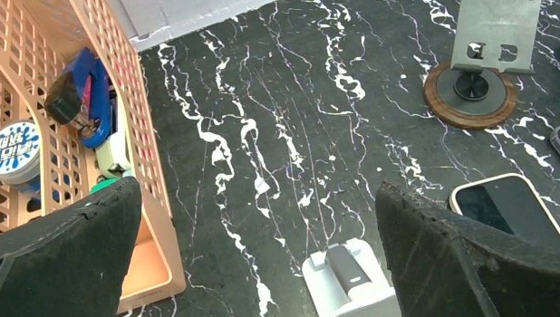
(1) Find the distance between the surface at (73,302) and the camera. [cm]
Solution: The camera is 10 cm from the surface at (73,302).
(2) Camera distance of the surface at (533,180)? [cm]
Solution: Looks like 39 cm.
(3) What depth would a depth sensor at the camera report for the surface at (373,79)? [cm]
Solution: The camera is 46 cm from the surface at (373,79).
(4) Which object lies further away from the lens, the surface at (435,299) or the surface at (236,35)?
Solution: the surface at (236,35)
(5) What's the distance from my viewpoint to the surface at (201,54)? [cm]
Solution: The depth is 50 cm.
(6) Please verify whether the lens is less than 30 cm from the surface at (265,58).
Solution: No
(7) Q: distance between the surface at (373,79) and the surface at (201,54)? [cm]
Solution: It comes to 22 cm.
